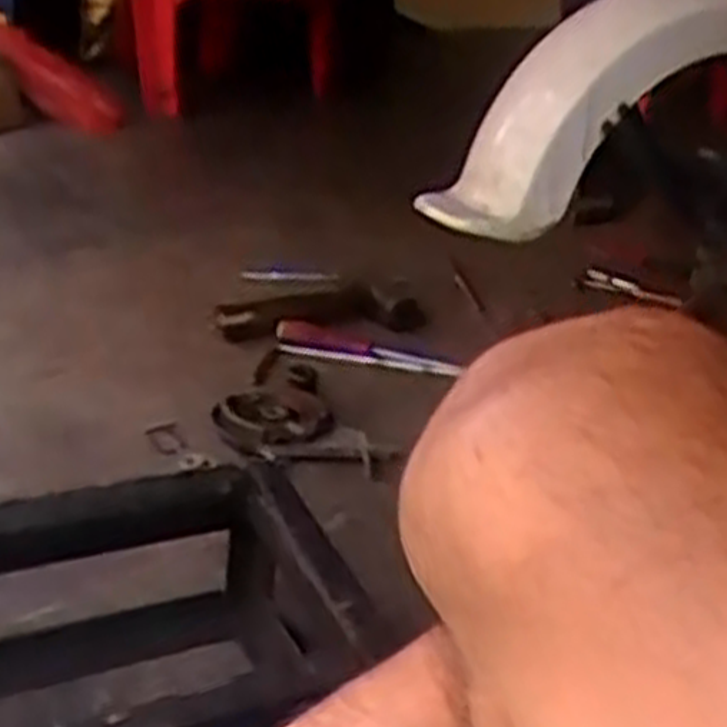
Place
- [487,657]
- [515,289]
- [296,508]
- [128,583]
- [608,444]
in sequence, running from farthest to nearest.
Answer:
[515,289], [128,583], [296,508], [487,657], [608,444]

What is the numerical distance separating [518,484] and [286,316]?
50.38 inches

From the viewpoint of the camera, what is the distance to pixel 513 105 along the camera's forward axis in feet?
3.488

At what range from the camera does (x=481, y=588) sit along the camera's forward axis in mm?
290

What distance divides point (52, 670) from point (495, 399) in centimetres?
67.9

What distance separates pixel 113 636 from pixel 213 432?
37.2 centimetres

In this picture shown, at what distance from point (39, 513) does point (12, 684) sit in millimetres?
160

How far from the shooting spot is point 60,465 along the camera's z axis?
4.068 feet

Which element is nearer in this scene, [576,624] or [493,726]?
[576,624]

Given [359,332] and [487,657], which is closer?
[487,657]

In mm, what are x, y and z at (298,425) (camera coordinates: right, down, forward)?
(-72, 70, 1278)

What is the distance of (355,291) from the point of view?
1.686m

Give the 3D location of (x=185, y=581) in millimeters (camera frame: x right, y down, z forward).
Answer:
(-161, 198, 1040)

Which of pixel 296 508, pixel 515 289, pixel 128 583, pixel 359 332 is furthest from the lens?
pixel 515 289

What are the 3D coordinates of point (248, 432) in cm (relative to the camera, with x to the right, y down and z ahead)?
(-12.2, 7.4, 122.5)

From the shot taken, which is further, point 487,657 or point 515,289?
point 515,289

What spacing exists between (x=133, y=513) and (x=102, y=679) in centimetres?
14.5

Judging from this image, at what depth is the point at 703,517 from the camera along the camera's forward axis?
274mm

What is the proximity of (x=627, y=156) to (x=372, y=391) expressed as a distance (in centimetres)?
40.4

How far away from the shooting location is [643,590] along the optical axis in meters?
0.274

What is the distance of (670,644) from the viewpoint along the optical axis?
0.275 meters

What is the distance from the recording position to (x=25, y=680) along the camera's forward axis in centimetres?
87.5

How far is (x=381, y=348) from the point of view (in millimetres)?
1489
